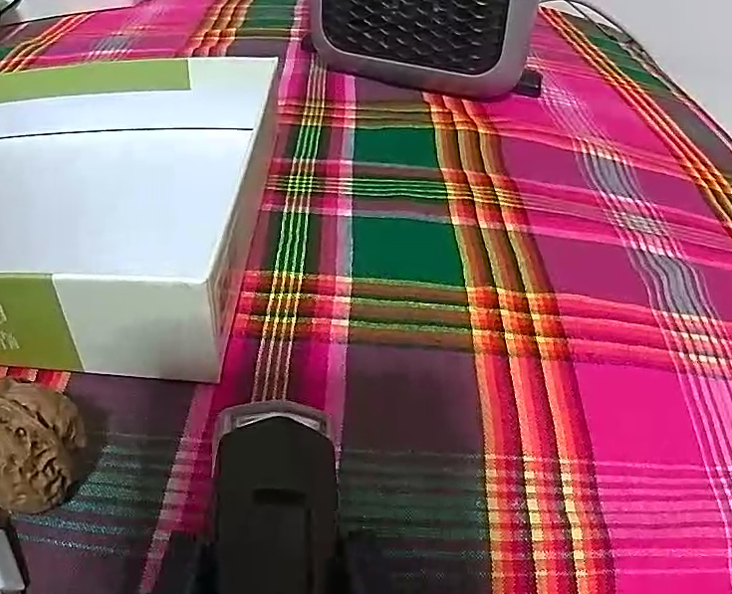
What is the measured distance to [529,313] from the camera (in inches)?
7.46

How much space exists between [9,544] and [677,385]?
18.9 centimetres

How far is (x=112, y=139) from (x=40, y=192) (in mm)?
46

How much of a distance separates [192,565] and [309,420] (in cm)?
4.1

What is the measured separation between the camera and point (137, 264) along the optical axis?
18.7 centimetres

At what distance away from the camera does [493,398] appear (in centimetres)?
16.2

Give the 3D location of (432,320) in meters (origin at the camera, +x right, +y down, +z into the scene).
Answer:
(0.020, 0.007, 0.182)

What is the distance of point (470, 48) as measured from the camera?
0.288m

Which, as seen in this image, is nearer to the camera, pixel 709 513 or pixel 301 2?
pixel 709 513

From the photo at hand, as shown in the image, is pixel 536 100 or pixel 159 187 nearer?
pixel 159 187

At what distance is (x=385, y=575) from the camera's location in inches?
3.85

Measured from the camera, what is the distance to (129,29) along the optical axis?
0.391m

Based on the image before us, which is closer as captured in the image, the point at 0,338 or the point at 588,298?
the point at 0,338

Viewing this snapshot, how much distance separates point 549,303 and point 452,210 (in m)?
0.055

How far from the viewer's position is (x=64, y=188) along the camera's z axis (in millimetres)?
219

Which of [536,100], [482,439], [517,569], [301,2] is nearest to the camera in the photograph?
[517,569]

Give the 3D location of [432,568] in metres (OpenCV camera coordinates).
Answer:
(0.016, 0.058, 0.123)

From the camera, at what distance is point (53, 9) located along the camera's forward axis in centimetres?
43.5

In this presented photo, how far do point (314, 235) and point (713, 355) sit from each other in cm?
14.4

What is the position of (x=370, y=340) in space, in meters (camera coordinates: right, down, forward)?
(0.001, 0.012, 0.173)

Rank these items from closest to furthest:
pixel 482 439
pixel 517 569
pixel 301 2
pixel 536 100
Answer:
1. pixel 517 569
2. pixel 482 439
3. pixel 536 100
4. pixel 301 2

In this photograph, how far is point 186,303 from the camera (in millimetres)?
134

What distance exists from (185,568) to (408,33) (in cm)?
27.2
